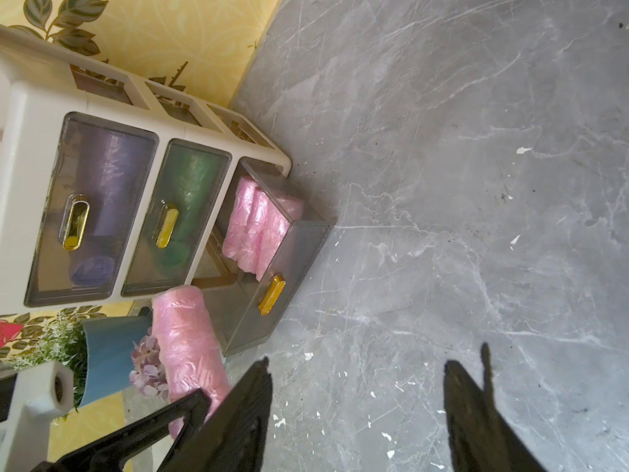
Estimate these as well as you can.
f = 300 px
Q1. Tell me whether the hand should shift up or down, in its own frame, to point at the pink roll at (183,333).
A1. Down

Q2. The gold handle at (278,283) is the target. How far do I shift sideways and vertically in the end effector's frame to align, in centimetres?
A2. Left by 7.9 cm and down by 13.0 cm

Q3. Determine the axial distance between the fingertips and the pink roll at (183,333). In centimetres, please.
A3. About 10.3 cm

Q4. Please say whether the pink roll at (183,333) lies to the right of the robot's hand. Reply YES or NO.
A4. NO

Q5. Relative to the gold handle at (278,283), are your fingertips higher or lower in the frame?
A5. Lower

